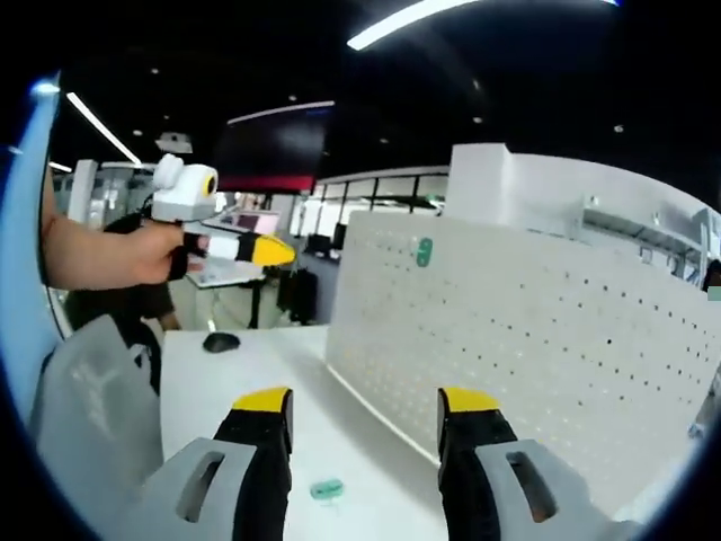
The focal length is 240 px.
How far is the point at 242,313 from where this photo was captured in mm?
2458

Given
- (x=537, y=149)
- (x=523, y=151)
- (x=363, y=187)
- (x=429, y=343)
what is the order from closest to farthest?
1. (x=429, y=343)
2. (x=537, y=149)
3. (x=523, y=151)
4. (x=363, y=187)

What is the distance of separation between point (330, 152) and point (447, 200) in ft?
8.79

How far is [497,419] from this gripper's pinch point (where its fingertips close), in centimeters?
7.0

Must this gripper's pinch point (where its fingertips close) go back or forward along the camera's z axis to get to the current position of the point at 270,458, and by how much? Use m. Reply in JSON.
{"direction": "back", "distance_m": 0.072}

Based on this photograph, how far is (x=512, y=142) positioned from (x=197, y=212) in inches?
119.86

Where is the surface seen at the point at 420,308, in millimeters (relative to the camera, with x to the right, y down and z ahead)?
(84, 44, 350)

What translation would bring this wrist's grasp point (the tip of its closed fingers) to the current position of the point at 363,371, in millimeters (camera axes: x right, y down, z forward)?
(-14, 126, 318)

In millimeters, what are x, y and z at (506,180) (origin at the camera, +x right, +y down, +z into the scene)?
(1651, -1145, 2261)

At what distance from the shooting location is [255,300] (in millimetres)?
952

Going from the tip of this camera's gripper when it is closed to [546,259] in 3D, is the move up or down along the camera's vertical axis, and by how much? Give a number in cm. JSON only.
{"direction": "up", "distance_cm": 7.7}

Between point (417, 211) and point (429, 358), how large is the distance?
3992 millimetres

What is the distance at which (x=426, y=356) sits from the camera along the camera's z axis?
1.102 ft

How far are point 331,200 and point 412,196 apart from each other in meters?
2.05

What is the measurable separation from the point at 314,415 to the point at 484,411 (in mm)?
381

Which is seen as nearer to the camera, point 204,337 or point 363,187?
point 204,337

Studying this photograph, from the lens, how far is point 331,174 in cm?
517.1

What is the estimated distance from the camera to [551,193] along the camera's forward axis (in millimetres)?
1924

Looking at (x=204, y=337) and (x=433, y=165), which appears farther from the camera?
(x=433, y=165)

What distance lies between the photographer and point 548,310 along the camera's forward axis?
207 millimetres

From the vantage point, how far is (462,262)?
29.9cm

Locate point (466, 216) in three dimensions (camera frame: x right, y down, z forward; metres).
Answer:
(1.194, -0.726, 2.549)

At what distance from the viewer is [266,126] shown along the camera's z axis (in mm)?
705

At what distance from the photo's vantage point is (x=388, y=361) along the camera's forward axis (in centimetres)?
39.7

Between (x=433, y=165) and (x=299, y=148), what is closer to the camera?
(x=299, y=148)

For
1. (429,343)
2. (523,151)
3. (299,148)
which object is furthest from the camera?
(523,151)

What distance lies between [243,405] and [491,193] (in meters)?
2.86
